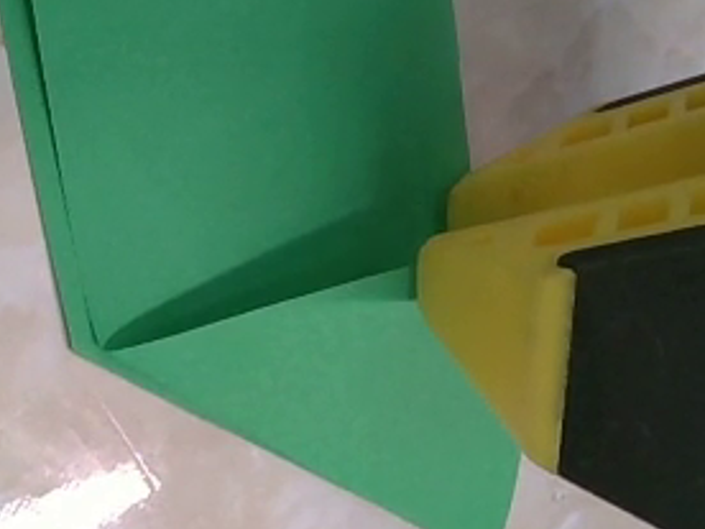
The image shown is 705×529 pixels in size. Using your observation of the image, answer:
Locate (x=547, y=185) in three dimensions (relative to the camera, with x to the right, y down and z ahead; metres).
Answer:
(0.033, -0.013, 0.173)

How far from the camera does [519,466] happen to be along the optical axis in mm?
251

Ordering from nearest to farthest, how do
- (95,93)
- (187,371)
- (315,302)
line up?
(95,93) < (187,371) < (315,302)

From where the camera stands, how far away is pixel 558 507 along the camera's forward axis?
26.6 centimetres

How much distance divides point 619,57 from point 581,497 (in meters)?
0.114

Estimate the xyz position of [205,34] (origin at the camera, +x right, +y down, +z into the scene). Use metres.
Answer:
(-0.024, -0.037, 0.160)

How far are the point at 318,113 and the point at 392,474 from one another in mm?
79

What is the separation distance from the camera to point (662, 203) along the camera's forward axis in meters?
0.139

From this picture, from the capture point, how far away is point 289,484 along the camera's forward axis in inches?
7.64

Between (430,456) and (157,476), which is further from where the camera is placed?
(430,456)

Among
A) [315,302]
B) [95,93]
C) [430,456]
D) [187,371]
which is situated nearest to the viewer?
[95,93]

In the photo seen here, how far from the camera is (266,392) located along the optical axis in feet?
0.599

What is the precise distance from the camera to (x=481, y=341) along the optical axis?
0.157 meters

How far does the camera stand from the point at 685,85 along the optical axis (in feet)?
0.585

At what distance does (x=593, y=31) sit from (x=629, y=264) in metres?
0.128

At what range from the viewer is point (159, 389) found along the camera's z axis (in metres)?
0.165

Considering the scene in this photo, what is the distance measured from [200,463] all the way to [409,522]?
0.205 feet

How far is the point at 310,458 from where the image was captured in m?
0.195

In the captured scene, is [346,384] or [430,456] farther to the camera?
[430,456]

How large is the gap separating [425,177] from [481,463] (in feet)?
0.234

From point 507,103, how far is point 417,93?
0.032 meters

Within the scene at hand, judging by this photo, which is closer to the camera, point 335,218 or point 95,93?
point 95,93

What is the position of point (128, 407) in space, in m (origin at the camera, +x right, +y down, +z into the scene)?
(-0.037, 0.024, 0.164)
